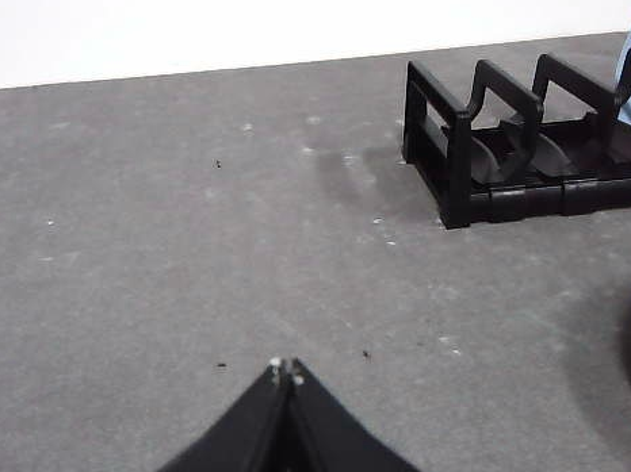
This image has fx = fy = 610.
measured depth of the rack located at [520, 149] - 0.40 meters.
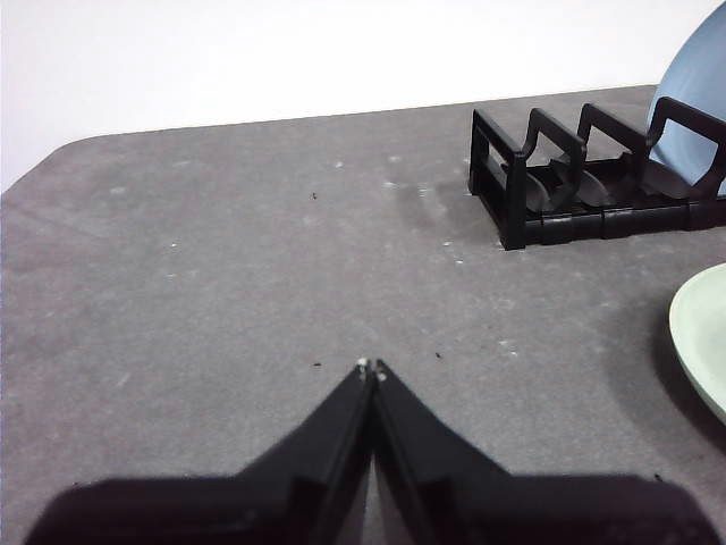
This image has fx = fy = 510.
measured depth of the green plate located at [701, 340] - 0.30 meters.
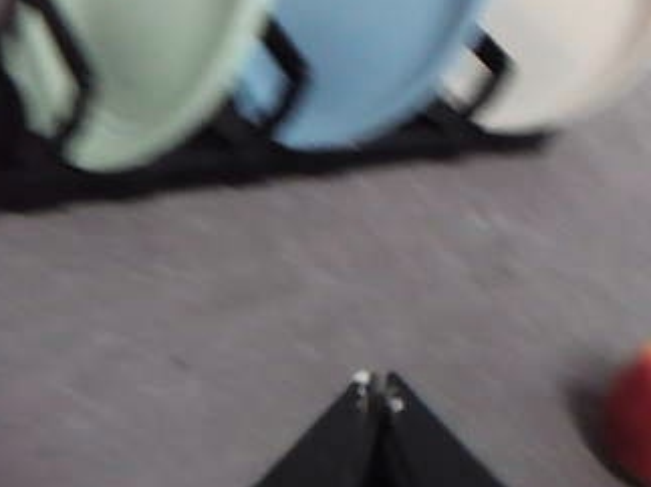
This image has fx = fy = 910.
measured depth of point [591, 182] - 0.63 meters.
